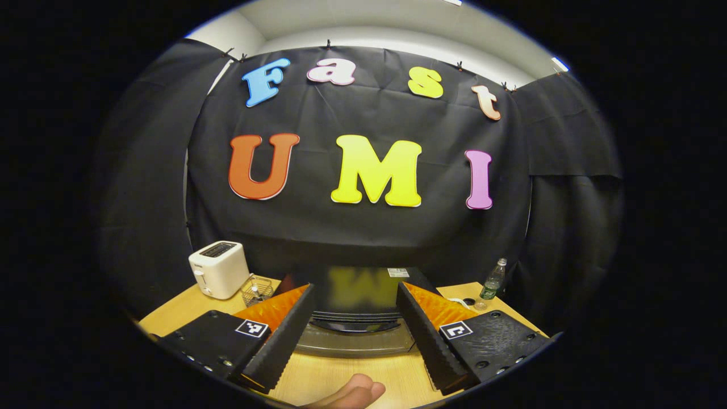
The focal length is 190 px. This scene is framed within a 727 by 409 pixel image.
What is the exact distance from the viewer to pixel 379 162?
2.103 feet

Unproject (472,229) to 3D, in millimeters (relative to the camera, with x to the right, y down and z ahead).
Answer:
(466, 100, 655)

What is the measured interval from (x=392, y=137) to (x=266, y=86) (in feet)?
2.189

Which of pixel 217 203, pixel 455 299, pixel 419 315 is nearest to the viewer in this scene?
pixel 419 315

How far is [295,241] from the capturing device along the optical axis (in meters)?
0.607

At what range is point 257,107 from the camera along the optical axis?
0.583 metres

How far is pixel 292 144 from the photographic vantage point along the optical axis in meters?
0.606

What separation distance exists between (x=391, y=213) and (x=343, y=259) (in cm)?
25.1

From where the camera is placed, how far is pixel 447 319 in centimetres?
7.5

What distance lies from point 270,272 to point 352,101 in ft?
2.786

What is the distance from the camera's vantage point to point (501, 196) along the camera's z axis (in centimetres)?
65.8

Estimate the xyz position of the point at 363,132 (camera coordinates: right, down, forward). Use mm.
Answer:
(10, -330, 644)

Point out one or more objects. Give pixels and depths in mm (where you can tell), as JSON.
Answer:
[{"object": "electric oven", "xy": [356, 318], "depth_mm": 223}, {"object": "white toaster", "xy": [218, 268], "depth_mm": 351}, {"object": "wire basket", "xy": [257, 289]}, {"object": "bottle", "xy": [493, 281], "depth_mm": 379}, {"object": "wooden table", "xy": [341, 375]}]

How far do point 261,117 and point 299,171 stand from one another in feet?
1.142

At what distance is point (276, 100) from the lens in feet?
1.942

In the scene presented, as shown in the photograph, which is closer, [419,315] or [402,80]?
[419,315]

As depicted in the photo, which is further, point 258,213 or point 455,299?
point 258,213

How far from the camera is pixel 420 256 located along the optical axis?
0.644 m
